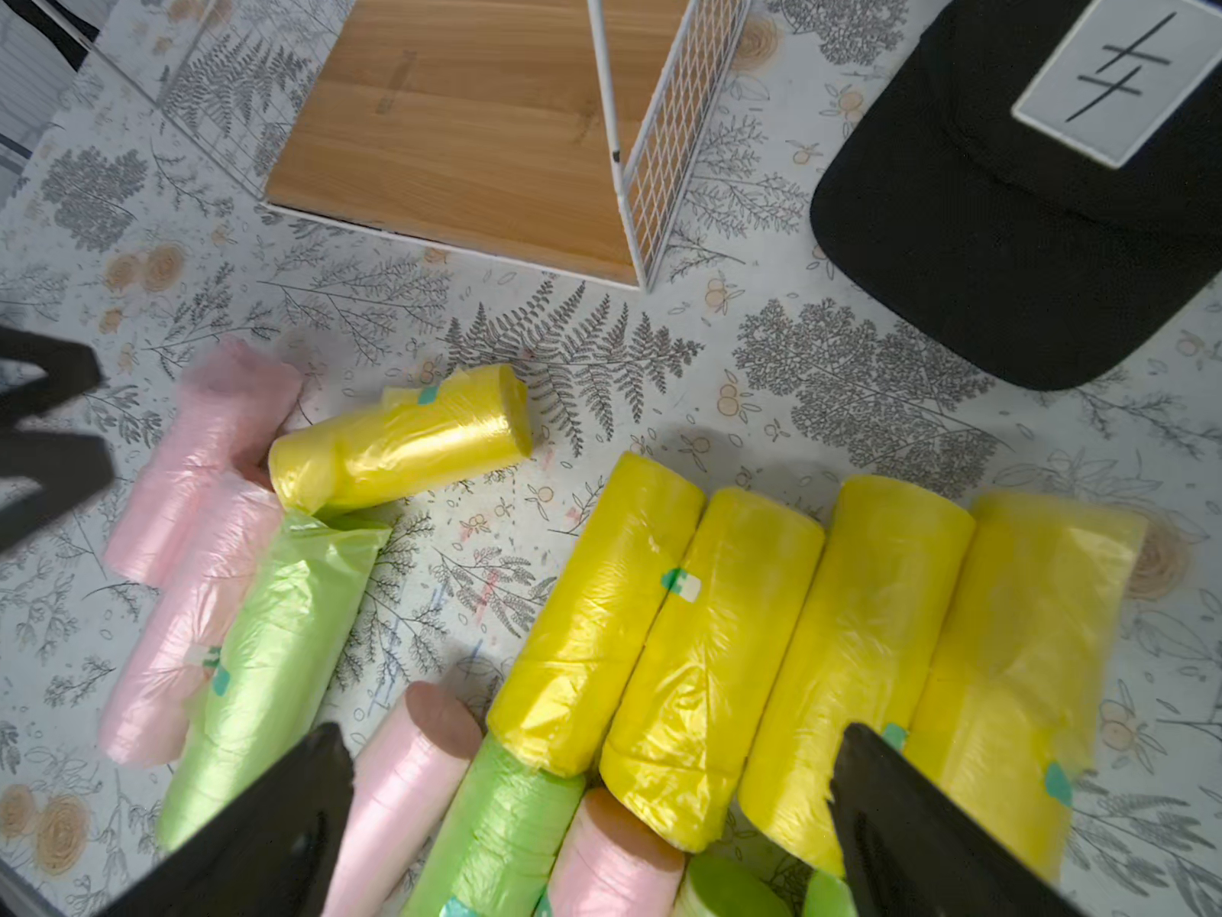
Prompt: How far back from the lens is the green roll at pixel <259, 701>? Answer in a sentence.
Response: From the viewpoint of this photo, the green roll at pixel <259, 701> is 25 cm away.

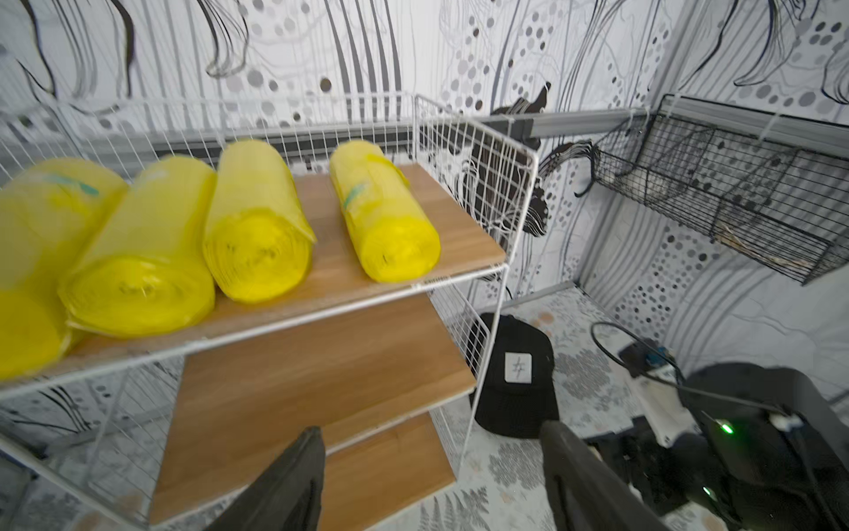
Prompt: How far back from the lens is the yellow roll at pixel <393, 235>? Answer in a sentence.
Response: From the viewpoint of this photo, the yellow roll at pixel <393, 235> is 17 cm away.

